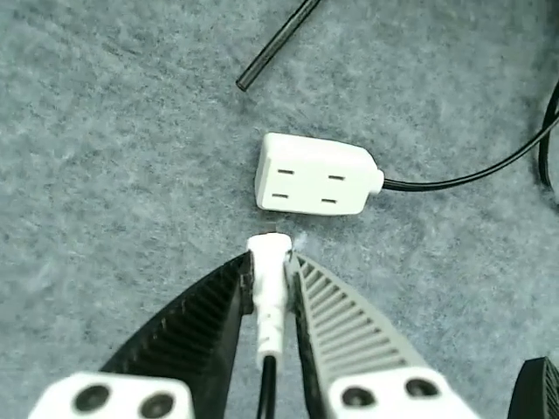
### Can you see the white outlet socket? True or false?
true

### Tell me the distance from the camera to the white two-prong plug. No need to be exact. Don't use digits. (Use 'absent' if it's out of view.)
one hundred twenty-nine millimetres

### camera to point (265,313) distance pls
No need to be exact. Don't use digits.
one hundred twenty-one millimetres

